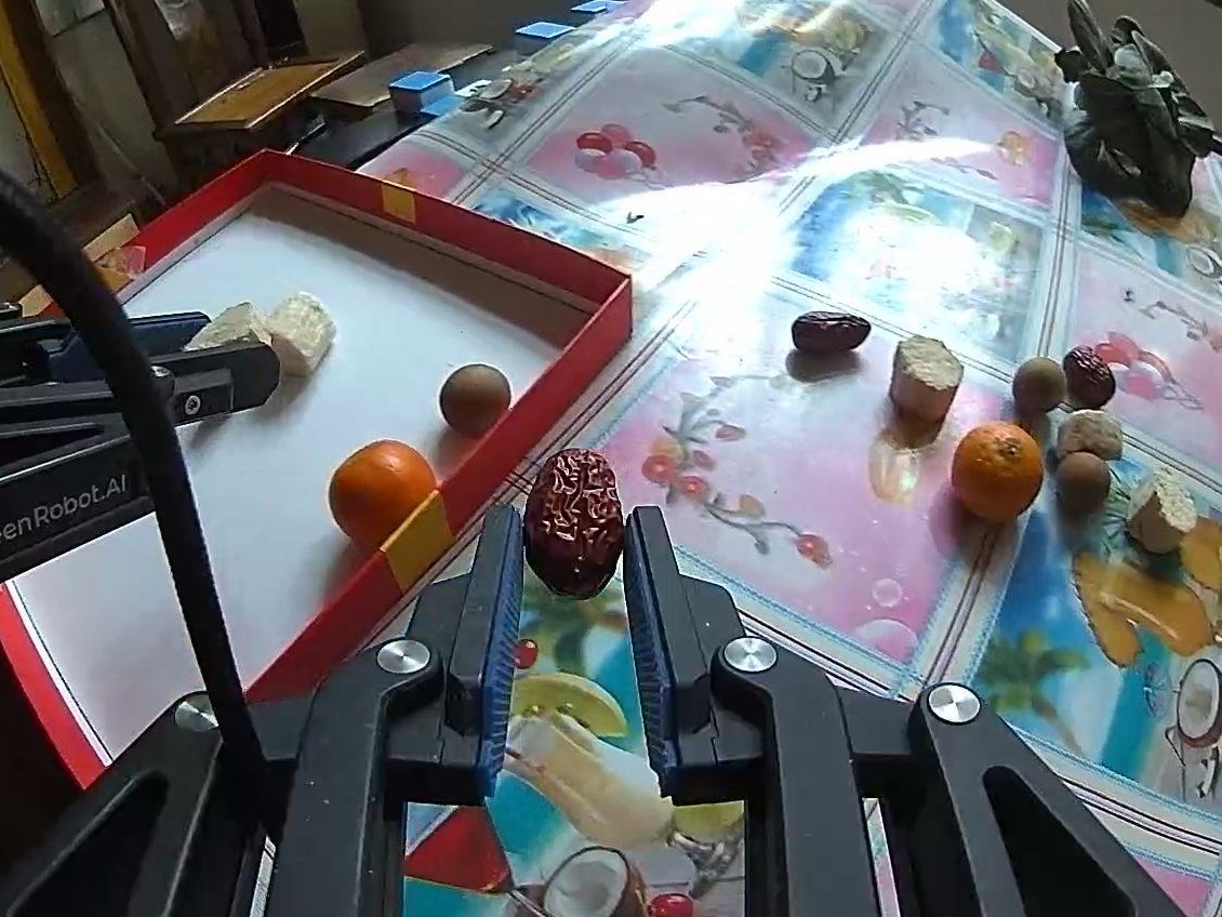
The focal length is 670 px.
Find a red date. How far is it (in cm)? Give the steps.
Position in the image: (572, 532)
Edges: (573, 448), (573, 598)
Size in pixels = 598 - 448 = 150 px
Real size: about 3.0 cm
Depth = focal length * real size / size in pixels = 670 * 3.0 / 150 = 13.4 cm
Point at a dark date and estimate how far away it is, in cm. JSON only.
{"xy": [828, 334], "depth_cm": 24.6}
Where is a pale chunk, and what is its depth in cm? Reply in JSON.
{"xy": [922, 374], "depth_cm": 21.7}
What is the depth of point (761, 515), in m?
0.209
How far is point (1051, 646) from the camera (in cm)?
15.5
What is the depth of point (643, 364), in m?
0.263
